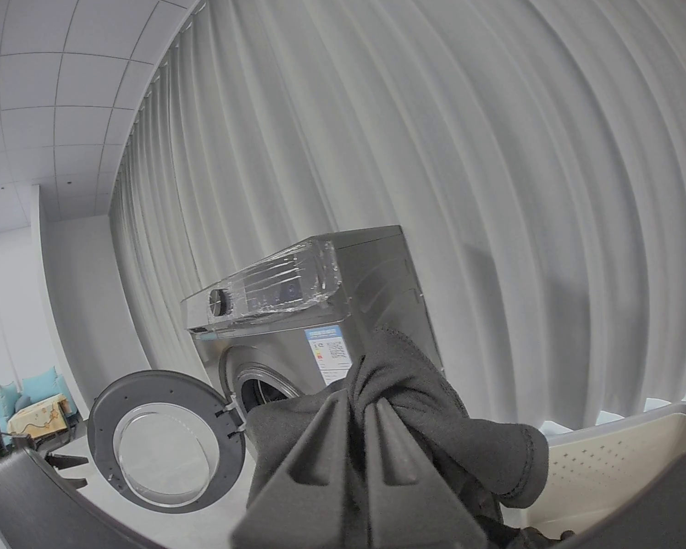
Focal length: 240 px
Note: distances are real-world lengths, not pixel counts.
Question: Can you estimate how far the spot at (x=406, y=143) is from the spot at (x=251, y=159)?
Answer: ~70.8 centimetres

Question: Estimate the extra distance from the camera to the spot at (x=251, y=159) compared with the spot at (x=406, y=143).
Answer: 33.3 centimetres more distance.

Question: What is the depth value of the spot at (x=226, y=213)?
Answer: Estimated at 108.0 centimetres.

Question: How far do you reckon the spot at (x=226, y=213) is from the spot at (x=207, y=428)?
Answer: They're about 92.0 centimetres apart.

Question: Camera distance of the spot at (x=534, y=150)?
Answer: Somewhere near 44.4 centimetres.

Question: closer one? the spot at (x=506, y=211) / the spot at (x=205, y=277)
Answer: The spot at (x=506, y=211) is closer to the camera.

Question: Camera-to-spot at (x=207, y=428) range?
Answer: Roughly 55.5 centimetres from the viewpoint.

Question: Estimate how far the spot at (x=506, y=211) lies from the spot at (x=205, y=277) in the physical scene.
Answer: Straight line: 146.9 centimetres.

